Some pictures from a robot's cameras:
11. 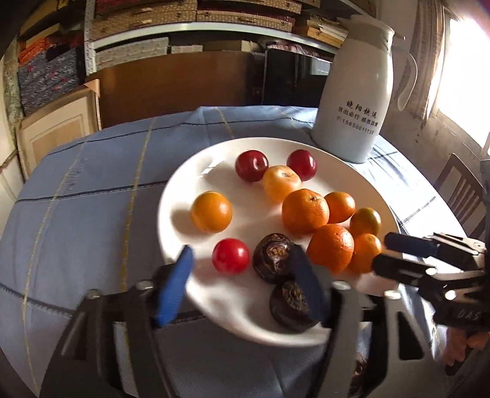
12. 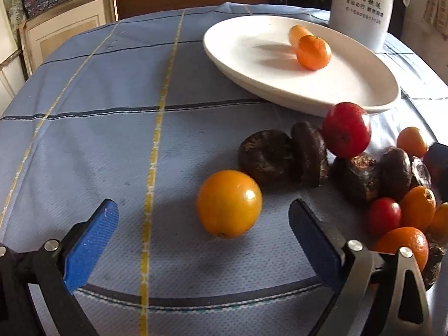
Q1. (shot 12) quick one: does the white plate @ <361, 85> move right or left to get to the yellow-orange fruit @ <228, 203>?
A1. left

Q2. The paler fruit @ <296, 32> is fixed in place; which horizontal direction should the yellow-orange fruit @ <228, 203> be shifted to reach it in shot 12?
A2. right

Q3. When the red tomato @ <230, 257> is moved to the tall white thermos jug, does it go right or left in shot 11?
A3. right

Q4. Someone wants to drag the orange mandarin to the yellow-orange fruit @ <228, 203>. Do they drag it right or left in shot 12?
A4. left

